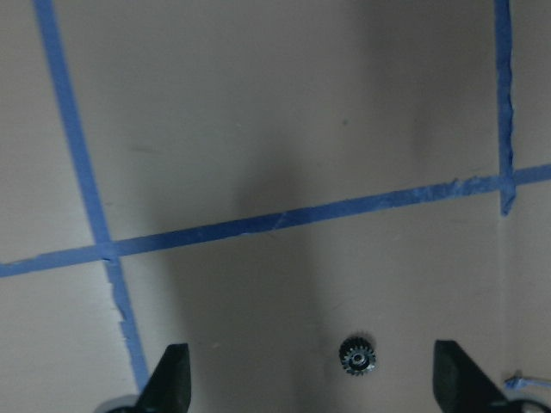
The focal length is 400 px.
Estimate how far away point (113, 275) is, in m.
0.243
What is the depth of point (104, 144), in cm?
22.6
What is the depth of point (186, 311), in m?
0.250
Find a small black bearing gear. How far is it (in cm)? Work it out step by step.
Pixel: (356, 354)
Endpoints: (351, 337), (363, 373)
Size in the image = √((363 - 351)² + (373 - 337)²) = 38 px
Actual size ≈ 2.4 cm
Distance = focal length × actual size / size in the image = 400 × 2.4 / 38 = 25.3 cm
